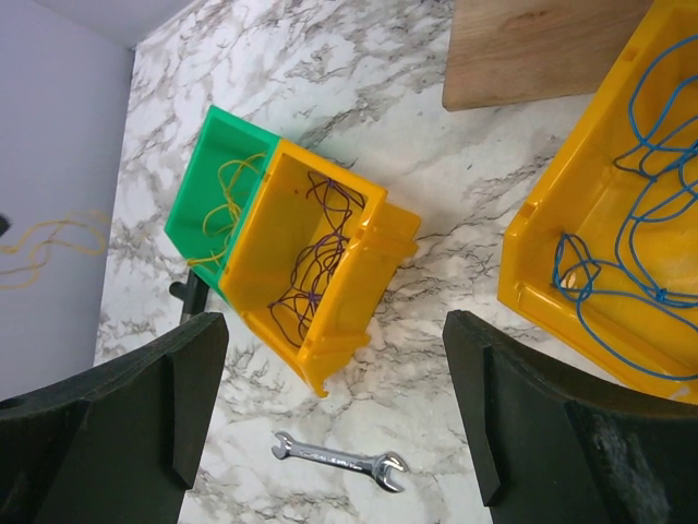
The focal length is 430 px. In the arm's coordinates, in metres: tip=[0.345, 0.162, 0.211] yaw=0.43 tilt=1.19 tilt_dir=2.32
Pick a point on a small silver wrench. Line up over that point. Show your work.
Small silver wrench: at (374, 466)
Spot straight below the gripper: (513, 337)
Error right in the image ≈ -0.122 m
Error up in the image ≈ -0.101 m
Image right, in the arm's axes = (cos(yaw), sin(yaw)) = (cos(0.43), sin(0.43)) = (0.909, 0.417)
Image up, in the arm's axes = (-sin(yaw), cos(yaw)) = (-0.417, 0.909)
Move = error right × image right + error up × image up = -0.122 × (0.909, 0.417) + (-0.101) × (-0.417, 0.909) = (-0.069, -0.143) m
New position = tip + move = (0.345, 0.162) + (-0.069, -0.143) = (0.276, 0.019) m
Distance to move = √((-0.069)² + (-0.143)²) = 0.159 m
Lined up before moving (within 0.02 m)? 0.159 ≥ 0.02, so no
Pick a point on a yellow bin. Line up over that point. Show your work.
Yellow bin: at (285, 223)
Spot straight below the gripper: (513, 337)
Error right in the image ≈ -0.178 m
Error up in the image ≈ 0.107 m
Image right, in the arm's axes = (cos(yaw), sin(yaw)) = (cos(0.43), sin(0.43)) = (0.909, 0.417)
Image up, in the arm's axes = (-sin(yaw), cos(yaw)) = (-0.417, 0.909)
Move = error right × image right + error up × image up = -0.178 × (0.909, 0.417) + 0.107 × (-0.417, 0.909) = (-0.206, 0.023) m
New position = tip + move = (0.345, 0.162) + (-0.206, 0.023) = (0.139, 0.185) m
Distance to move = √((-0.206)² + 0.023²) = 0.207 m
Lined up before moving (within 0.02 m)? 0.207 ≥ 0.02, so no
